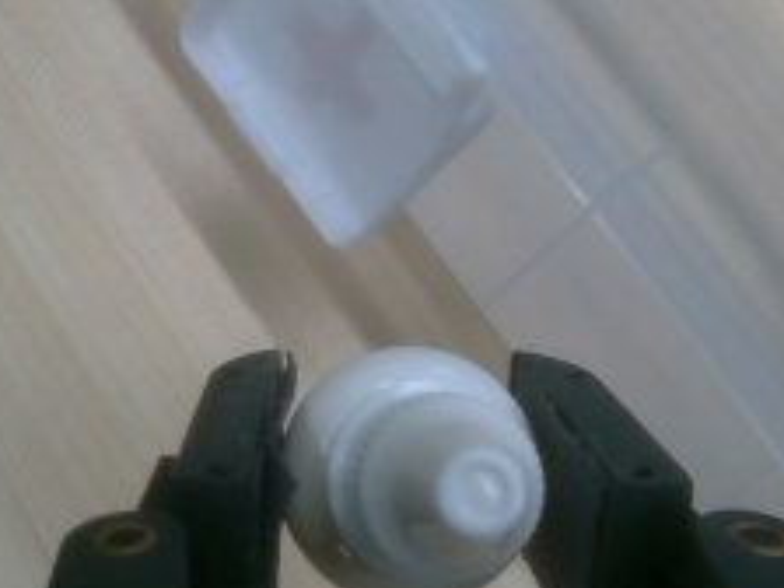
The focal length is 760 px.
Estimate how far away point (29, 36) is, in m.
0.229
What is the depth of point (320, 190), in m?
0.175
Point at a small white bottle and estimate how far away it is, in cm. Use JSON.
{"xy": [411, 453], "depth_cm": 7.5}
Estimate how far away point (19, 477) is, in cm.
20.9
